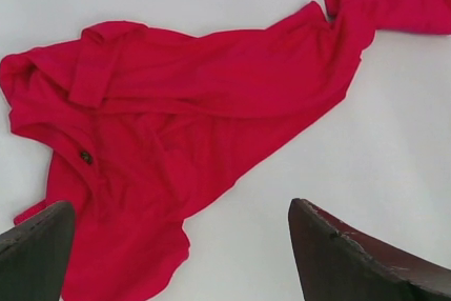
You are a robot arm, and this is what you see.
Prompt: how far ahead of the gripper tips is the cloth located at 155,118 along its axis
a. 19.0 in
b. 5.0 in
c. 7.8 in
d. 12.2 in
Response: d. 12.2 in

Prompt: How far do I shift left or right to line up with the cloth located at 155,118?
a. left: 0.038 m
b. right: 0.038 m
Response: a. left: 0.038 m

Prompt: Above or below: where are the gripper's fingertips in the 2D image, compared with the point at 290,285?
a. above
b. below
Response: a. above

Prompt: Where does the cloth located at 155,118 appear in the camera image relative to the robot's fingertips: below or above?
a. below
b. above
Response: b. above

